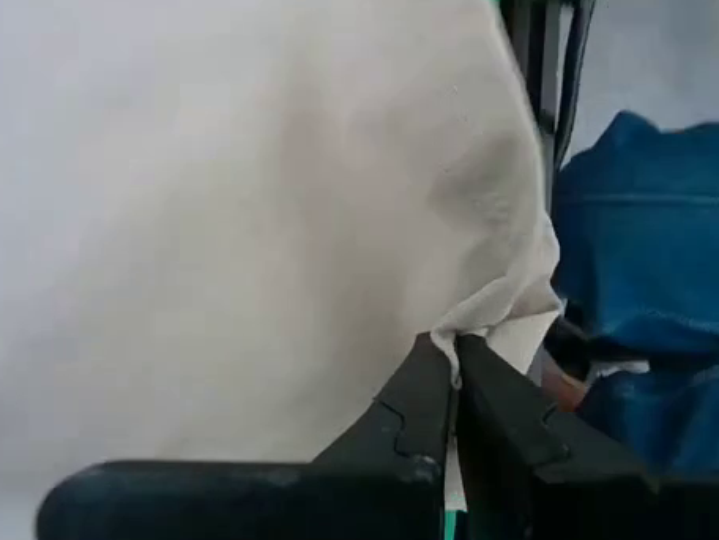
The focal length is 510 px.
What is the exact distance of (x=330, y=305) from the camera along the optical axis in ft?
0.53

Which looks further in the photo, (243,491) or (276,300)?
(276,300)

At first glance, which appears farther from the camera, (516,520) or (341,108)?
(341,108)

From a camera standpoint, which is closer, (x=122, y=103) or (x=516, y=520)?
(x=516, y=520)

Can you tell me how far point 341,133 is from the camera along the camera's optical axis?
0.537ft

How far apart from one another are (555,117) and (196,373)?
0.496 feet

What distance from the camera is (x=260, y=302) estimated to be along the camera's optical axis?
0.16 meters

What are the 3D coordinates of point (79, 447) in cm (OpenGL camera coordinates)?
(-7.6, -4.8, -14.1)

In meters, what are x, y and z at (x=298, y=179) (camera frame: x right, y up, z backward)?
(-0.019, 0.029, -0.164)

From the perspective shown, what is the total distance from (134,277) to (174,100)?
5.5 cm

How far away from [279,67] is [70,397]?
11.5 centimetres

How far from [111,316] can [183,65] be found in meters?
0.08

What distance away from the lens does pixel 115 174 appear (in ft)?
0.50

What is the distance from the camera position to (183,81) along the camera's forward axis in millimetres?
159

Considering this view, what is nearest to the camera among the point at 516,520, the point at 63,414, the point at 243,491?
the point at 243,491

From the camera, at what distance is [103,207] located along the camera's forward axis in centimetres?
14.9

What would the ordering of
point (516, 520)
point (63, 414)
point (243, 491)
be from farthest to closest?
point (63, 414) → point (516, 520) → point (243, 491)

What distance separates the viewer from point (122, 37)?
15.5 cm

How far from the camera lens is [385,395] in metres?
0.08

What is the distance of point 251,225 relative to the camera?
0.524 ft

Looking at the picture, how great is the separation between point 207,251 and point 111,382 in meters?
0.04

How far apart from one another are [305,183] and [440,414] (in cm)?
10.9

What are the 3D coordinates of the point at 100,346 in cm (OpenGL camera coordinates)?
(-7.2, -2.1, -14.6)
